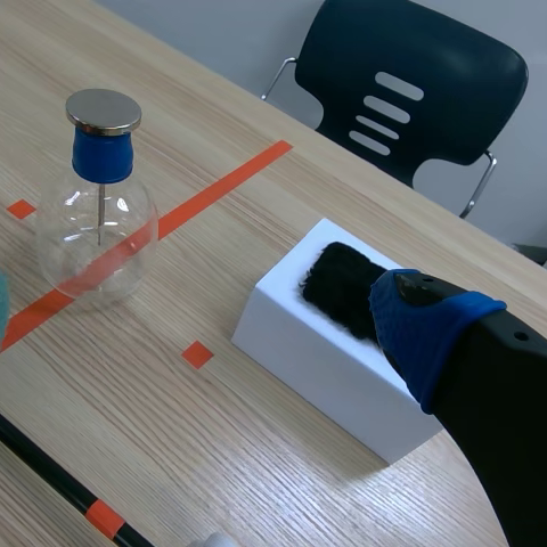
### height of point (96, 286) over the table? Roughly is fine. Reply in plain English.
Its height is 3 cm.

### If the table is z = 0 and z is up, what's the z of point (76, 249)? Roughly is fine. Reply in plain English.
It's 7 cm up.

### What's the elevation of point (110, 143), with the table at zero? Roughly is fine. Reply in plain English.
Its height is 14 cm.

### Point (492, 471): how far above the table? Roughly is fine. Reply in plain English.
It's 25 cm up.

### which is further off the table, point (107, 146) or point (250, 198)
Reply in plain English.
Point (107, 146) is higher.

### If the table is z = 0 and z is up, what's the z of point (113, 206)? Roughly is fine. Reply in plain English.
It's 9 cm up.

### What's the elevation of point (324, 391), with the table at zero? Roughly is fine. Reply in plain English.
Its height is 3 cm.

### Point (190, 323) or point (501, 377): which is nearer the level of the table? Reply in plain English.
Point (190, 323) is lower.

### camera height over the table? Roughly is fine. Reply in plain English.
The camera is at 32 cm.

